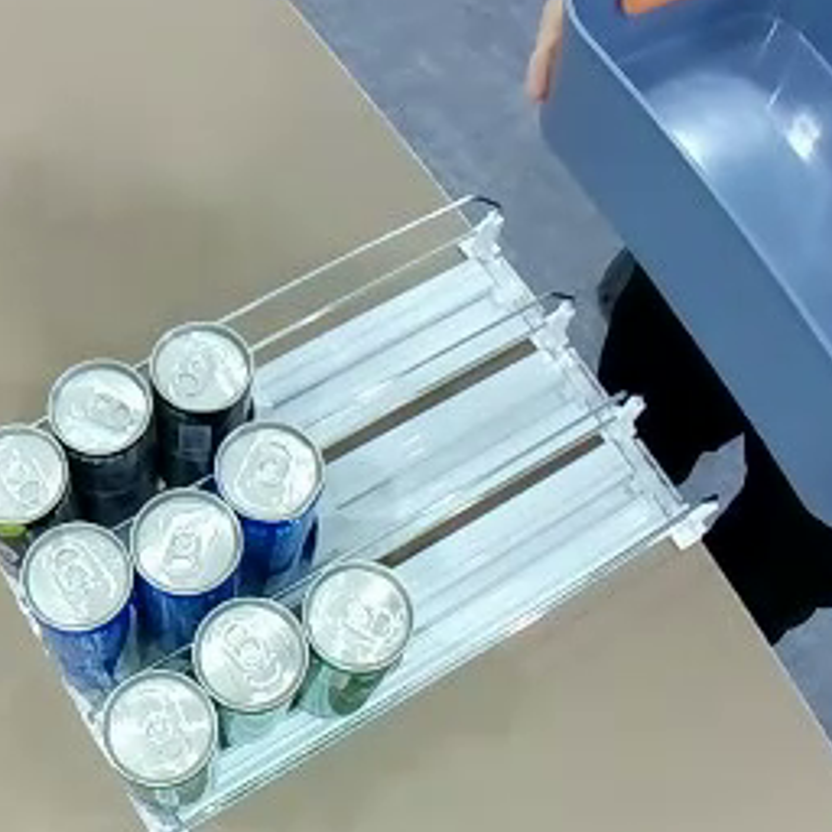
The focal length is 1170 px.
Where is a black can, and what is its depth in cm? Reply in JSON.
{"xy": [203, 359], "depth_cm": 58.0}
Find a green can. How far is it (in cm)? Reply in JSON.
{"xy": [355, 615], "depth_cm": 52.4}
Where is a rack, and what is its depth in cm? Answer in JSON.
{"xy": [485, 469], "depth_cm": 69.5}
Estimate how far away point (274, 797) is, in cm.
63.8
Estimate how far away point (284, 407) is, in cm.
70.4
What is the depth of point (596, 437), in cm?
70.4
